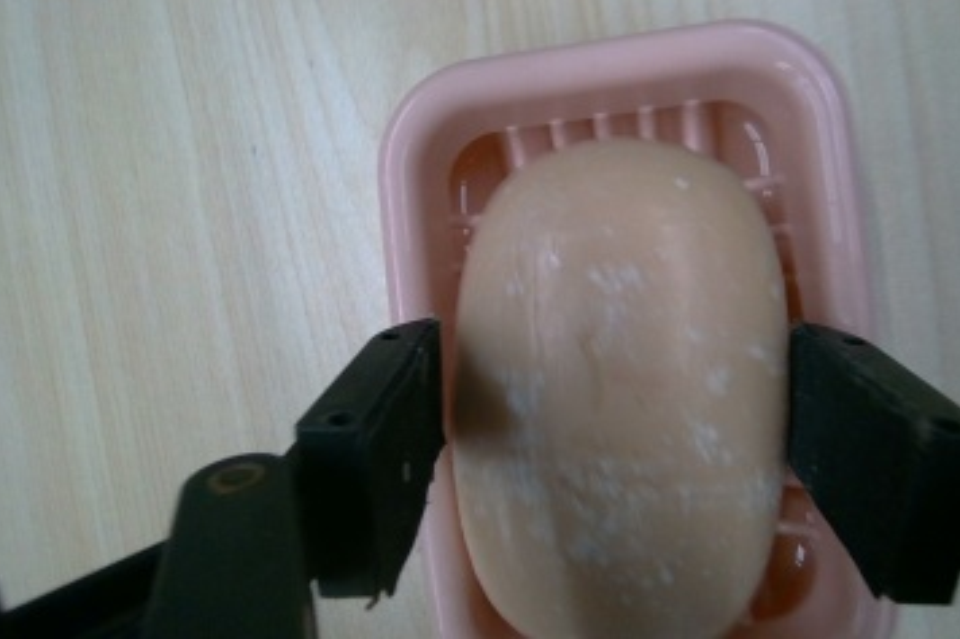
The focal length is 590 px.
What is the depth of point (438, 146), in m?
0.106
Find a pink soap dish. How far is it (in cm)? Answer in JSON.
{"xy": [721, 87], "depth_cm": 10.3}
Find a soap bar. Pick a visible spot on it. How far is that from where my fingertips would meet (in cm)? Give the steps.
Where the fingertips would meet: at (600, 349), depth ≈ 11.2 cm
Soap bar: at (621, 389), depth ≈ 7.5 cm
Forward = object depth − fingertip depth = 7.5 − 11.2 = -3.7 cm
Right of the fingertips ≈ 0.0 cm
Down from the fingertips ≈ 0.3 cm
Total distance = √(forward² + right² + down²) = √((-3.7)² + 0.0² + 0.3²) = 3.7 cm
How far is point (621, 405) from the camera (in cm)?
7.5
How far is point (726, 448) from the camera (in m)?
0.075
